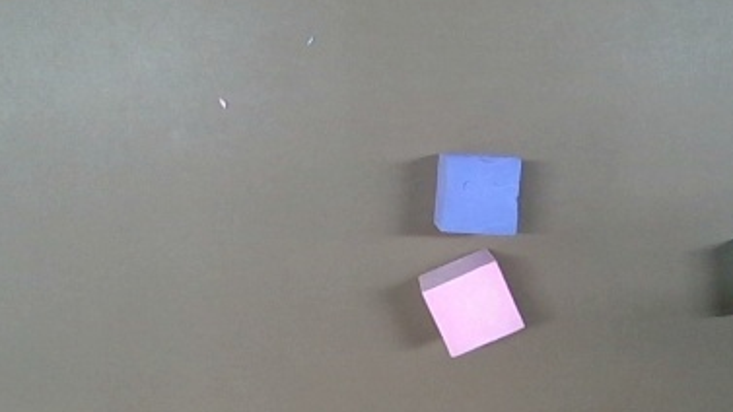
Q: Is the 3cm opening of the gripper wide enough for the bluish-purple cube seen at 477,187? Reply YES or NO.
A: NO
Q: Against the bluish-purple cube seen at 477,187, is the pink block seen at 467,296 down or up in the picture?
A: Down
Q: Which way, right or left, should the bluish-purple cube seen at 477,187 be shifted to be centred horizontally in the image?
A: Left
